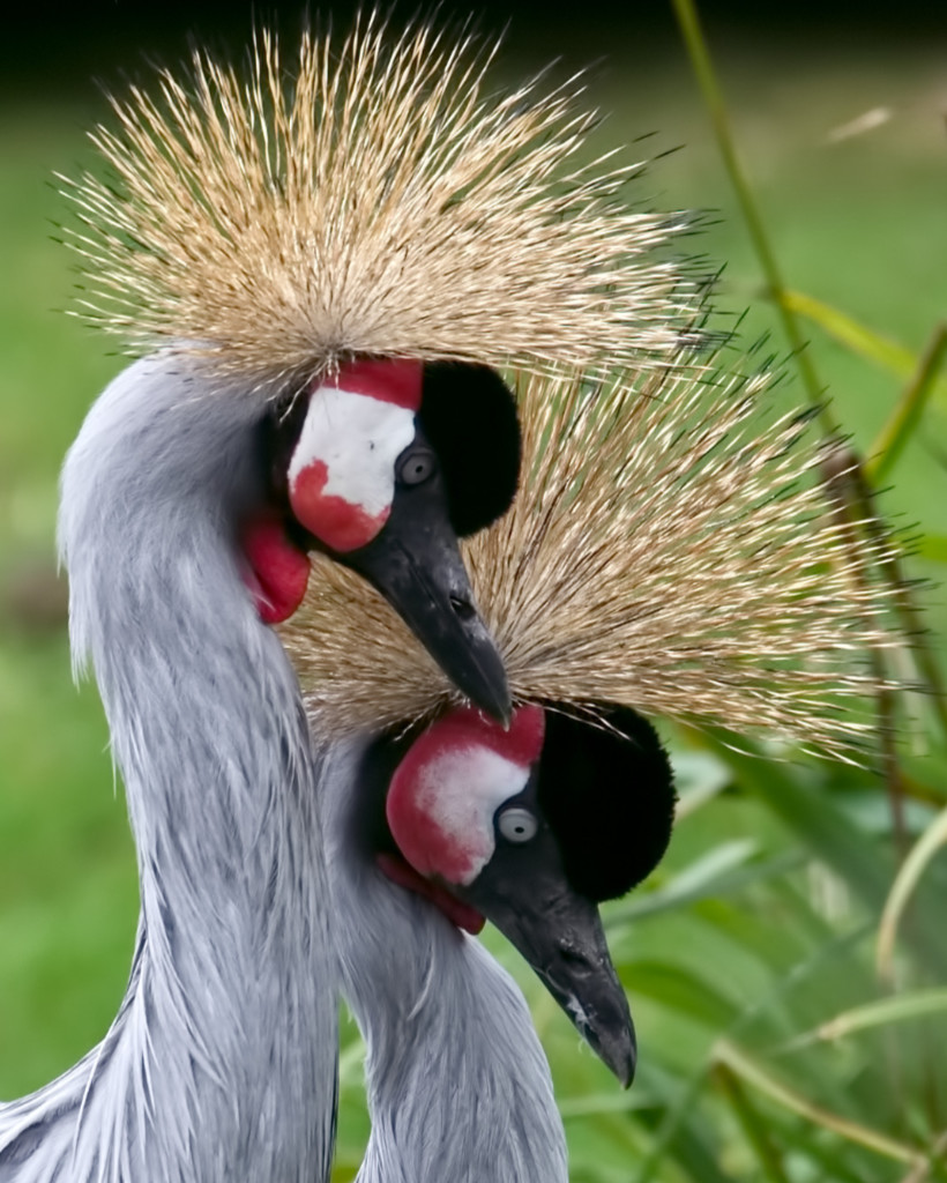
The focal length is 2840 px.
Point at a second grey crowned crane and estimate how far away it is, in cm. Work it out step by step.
Location: (596, 642)
Edge pixels: (365, 1181), (755, 377)
Apparent size = √((755 - 365)² + (1181 - 377)²) = 894 px
Physical size ≈ 22.0 cm
Depth = focal length × physical size / apparent size = 2840 × 22.0 / 894 = 69.9 cm
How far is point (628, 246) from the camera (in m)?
0.669
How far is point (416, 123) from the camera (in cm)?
67.5
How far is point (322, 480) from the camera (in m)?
0.632
